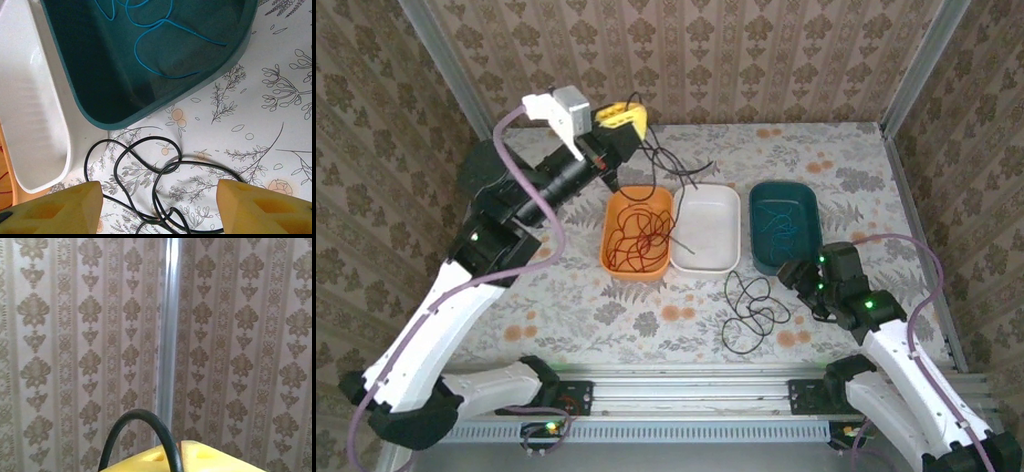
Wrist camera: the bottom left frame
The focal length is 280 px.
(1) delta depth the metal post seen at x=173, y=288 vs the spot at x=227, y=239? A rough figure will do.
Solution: 0.12 m
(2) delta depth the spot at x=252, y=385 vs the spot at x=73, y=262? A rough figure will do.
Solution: 0.12 m
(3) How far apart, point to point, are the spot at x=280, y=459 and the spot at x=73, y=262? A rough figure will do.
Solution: 0.72 m
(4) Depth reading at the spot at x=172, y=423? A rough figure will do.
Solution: 0.98 m
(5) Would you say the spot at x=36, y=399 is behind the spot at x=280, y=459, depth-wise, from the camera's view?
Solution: no
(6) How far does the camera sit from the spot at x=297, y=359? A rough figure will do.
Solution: 0.69 m
